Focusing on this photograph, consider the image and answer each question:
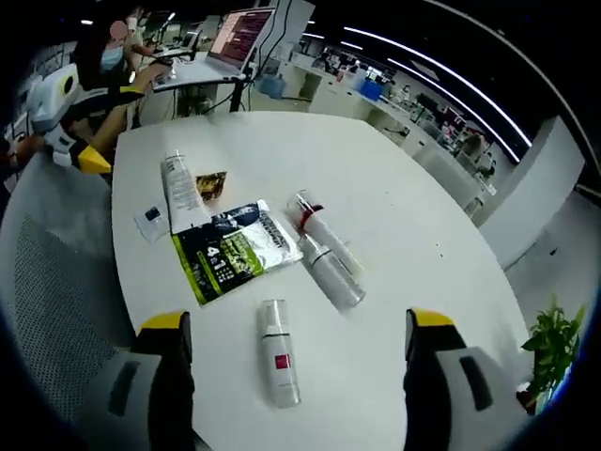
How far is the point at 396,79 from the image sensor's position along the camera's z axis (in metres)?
3.473

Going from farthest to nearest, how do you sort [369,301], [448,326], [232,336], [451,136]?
[451,136] > [369,301] > [232,336] > [448,326]

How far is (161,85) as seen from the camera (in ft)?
0.977

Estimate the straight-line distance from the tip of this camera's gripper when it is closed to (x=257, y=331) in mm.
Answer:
112

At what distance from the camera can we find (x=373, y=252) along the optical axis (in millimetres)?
338

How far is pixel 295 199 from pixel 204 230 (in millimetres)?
149

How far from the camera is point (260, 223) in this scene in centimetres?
29.2

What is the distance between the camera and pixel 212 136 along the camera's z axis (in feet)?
1.350

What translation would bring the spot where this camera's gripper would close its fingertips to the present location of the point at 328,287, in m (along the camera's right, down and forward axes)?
(0.029, 0.027, 0.126)

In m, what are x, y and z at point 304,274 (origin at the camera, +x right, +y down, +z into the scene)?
(0.009, 0.068, 0.267)

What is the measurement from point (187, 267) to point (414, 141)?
2.325 meters

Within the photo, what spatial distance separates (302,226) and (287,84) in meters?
3.698

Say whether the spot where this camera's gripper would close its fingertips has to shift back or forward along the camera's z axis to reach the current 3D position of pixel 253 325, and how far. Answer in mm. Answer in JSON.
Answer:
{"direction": "forward", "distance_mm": 74}

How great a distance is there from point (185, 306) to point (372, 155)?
0.694 m

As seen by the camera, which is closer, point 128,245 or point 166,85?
point 128,245

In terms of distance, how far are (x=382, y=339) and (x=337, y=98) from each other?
9.252 ft

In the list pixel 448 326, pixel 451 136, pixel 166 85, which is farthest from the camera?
pixel 451 136

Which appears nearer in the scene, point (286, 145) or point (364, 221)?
point (364, 221)

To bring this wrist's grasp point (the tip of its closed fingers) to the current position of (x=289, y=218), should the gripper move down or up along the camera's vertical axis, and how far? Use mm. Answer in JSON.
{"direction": "up", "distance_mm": 67}

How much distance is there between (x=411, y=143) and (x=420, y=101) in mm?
2801

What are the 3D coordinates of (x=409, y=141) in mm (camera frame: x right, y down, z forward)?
(1243, -934, 1809)

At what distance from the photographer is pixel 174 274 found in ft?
0.669

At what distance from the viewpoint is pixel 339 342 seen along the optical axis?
0.217 meters

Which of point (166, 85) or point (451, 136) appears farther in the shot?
point (451, 136)

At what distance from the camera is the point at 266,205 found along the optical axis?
0.321 meters

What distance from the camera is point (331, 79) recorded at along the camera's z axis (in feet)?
7.258

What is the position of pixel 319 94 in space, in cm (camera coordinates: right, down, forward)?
(32.0, -193.7, 246.0)
